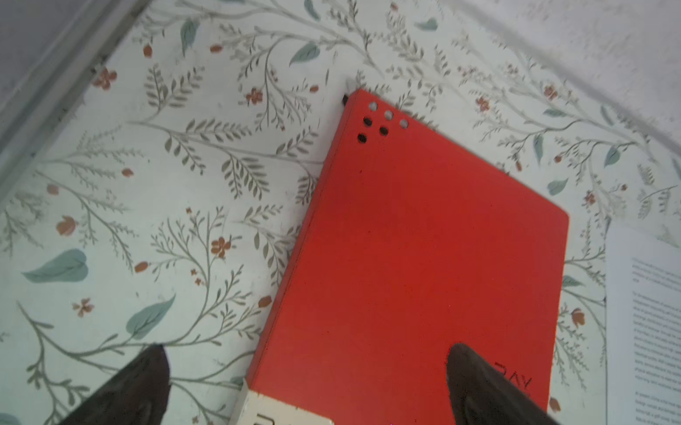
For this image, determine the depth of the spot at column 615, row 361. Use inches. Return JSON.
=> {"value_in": 11.7}
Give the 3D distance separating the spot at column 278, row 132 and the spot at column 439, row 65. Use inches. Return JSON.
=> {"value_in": 7.0}
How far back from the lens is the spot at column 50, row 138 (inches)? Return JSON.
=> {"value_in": 6.9}
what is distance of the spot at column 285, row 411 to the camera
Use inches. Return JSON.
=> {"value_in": 7.3}
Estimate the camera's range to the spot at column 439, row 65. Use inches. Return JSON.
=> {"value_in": 11.5}
